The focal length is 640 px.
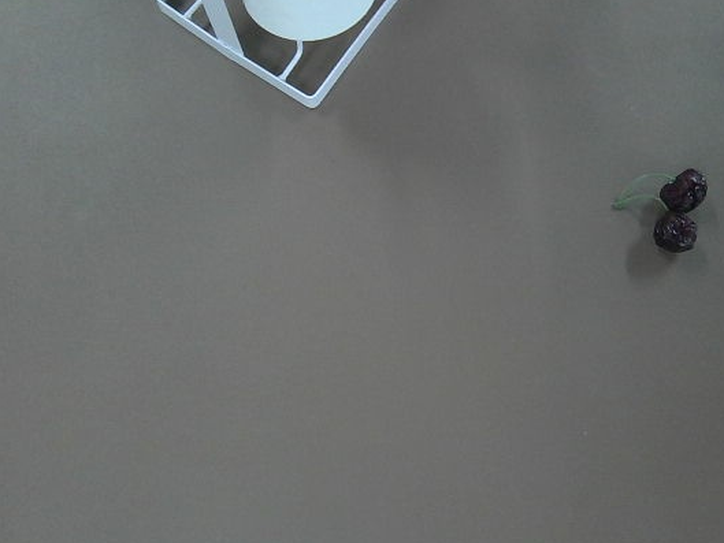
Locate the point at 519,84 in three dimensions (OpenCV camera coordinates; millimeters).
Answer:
(106, -127, 426)

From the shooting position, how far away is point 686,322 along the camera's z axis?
390 mm

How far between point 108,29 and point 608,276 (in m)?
0.371

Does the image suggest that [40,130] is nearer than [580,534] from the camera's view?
No

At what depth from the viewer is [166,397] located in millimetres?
388

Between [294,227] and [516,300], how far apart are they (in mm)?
147

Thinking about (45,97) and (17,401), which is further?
(45,97)

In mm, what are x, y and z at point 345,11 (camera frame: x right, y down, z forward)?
(-9, -136, 333)

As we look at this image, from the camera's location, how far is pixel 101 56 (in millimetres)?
436

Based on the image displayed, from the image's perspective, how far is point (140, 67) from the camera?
1.424 ft

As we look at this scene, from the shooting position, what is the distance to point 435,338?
0.391 m

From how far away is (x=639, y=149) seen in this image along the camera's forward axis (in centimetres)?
41.4

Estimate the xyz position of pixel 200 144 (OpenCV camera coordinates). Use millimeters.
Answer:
(-105, -83, 421)

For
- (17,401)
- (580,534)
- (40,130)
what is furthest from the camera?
(40,130)

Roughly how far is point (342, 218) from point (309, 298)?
56 mm

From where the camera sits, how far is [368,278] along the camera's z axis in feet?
1.313

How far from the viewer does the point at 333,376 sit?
15.28 inches

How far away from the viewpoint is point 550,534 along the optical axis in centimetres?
36.6

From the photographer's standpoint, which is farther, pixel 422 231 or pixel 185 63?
pixel 185 63

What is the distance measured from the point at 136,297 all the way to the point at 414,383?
0.589 ft

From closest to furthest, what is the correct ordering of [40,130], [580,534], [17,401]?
[580,534] → [17,401] → [40,130]

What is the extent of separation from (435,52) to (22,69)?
278 mm

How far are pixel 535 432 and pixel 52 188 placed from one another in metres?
0.340
